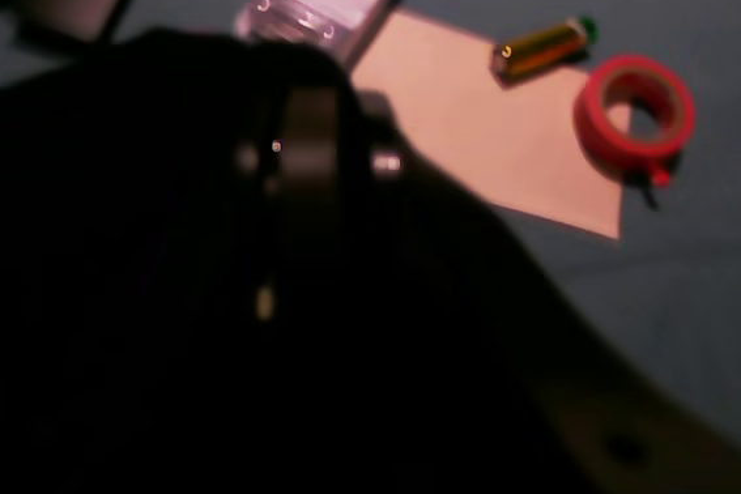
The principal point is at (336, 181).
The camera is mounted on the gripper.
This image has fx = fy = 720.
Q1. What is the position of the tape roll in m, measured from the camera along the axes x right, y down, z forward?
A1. 0.119, -0.042, 0.296

